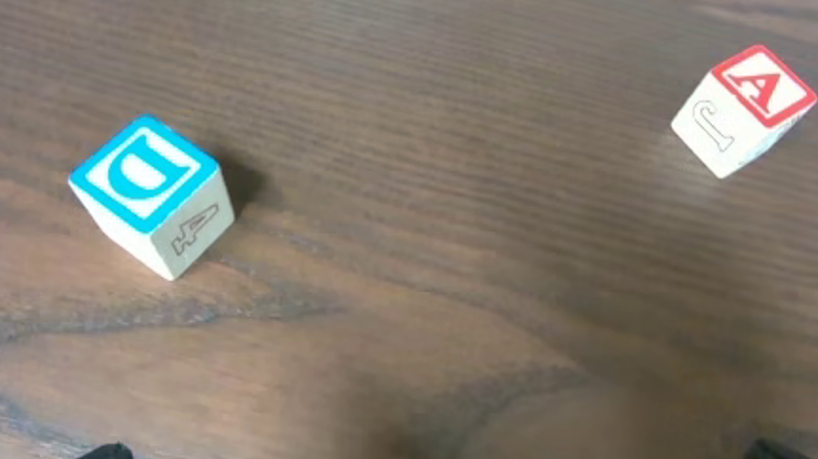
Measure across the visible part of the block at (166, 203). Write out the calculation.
Real span ≈ 3.9 cm
Edges: (107, 144), (209, 246)
Span in pixels = √((209 - 107)² + (246 - 144)²) = 144 px
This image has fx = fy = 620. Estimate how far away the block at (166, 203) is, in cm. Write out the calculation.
Distance from the camera = focal length × real span / span in pixels = 620 × 3.9 / 144 = 16.8 cm
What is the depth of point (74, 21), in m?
0.224
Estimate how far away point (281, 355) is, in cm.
18.0
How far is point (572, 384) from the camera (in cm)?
18.7
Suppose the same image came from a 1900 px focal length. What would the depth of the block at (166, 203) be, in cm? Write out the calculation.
Distance from the camera = focal length × real span / span in pixels = 1900 × 3.9 / 144 = 51.5 cm
